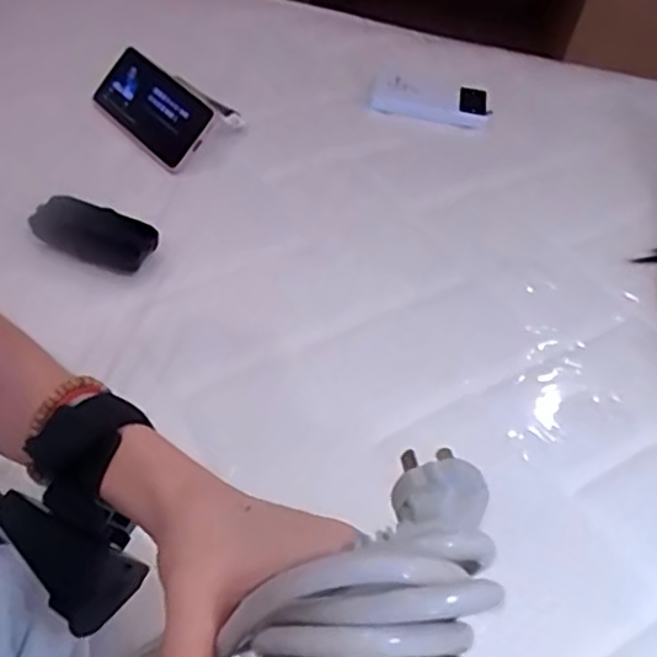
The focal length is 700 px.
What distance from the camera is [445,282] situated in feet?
2.229

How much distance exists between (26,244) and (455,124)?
0.516 m

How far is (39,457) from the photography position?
1.020 feet

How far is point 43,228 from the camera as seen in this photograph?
63.5 cm

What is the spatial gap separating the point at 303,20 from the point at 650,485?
825 mm

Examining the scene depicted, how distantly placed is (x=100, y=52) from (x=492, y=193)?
63.6 centimetres

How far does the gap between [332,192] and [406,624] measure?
2.038 feet

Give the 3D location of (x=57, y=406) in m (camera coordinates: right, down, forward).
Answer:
(-0.120, 0.035, 0.308)

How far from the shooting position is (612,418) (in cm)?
57.9

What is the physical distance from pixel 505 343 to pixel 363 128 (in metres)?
0.369

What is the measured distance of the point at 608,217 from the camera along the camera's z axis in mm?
742

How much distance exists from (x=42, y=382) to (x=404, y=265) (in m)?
0.437

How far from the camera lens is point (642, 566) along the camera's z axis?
0.499 meters

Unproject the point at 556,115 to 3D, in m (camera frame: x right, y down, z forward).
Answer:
(0.286, -0.268, 0.873)

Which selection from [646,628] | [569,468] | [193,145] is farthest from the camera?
[193,145]

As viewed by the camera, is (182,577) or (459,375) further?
(459,375)

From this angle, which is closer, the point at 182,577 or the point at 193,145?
the point at 182,577

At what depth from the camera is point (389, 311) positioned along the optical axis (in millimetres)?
651

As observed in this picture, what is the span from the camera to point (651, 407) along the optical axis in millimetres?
590

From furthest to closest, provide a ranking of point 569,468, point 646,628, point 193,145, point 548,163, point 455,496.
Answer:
point 548,163 → point 193,145 → point 569,468 → point 646,628 → point 455,496

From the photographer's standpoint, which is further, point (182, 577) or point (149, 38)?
point (149, 38)

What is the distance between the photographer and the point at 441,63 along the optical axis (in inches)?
37.78

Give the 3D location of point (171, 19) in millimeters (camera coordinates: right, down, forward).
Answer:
(-236, -466, 1048)
